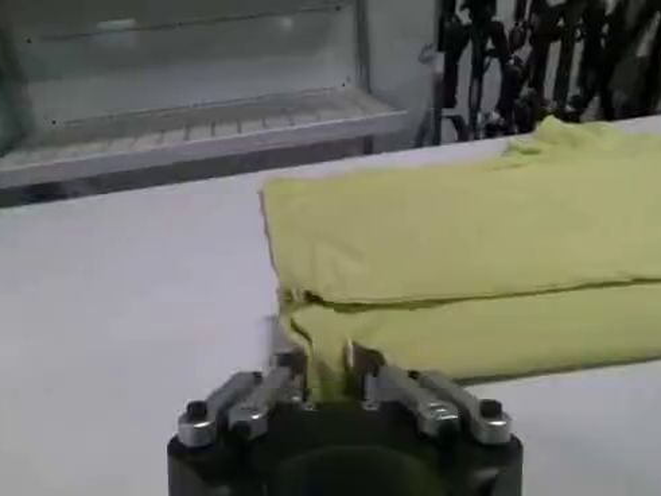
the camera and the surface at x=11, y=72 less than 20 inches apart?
no
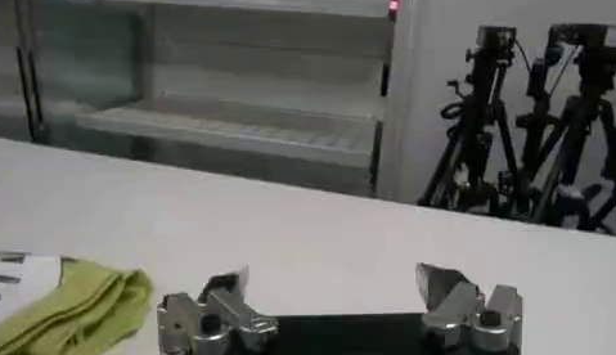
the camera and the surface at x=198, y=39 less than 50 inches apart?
no
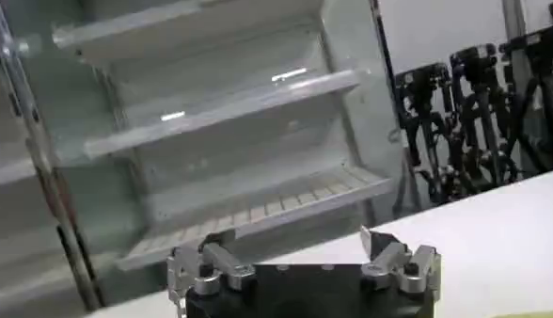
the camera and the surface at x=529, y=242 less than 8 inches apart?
no
